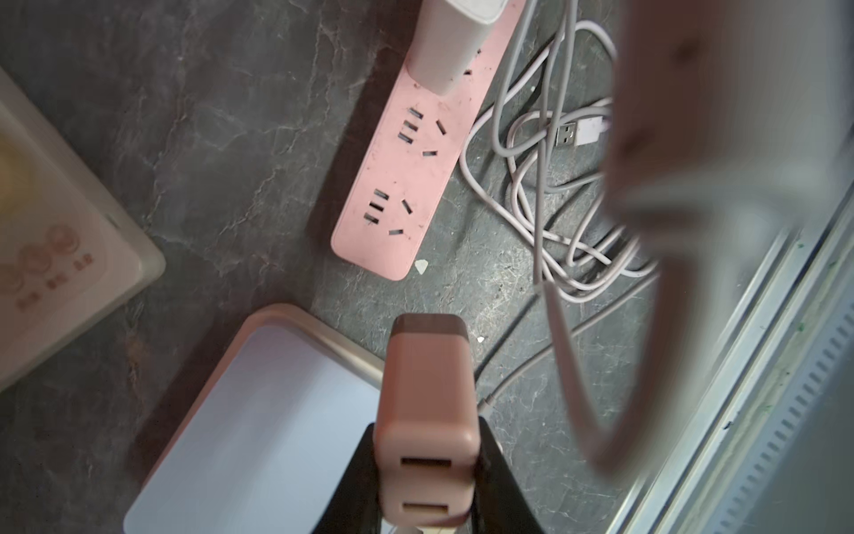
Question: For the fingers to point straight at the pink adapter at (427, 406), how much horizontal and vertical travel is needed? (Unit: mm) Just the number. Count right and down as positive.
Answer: (1, -26)

